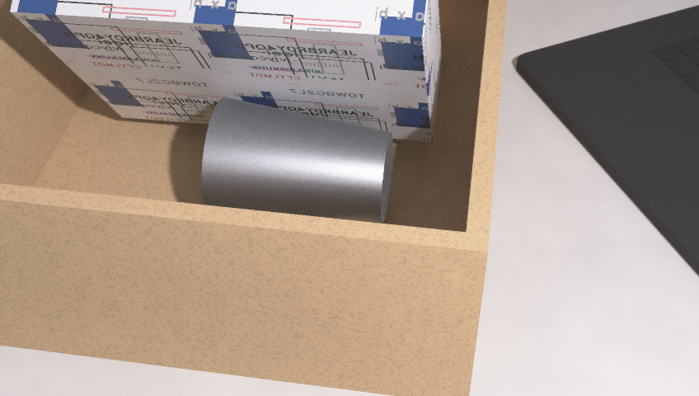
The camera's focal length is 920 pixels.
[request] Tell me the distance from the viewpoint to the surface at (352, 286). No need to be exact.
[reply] 427 mm
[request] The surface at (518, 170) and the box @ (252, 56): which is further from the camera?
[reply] the surface at (518, 170)
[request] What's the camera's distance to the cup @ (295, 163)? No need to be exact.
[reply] 516 mm
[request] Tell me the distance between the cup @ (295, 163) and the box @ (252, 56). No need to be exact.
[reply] 66 mm
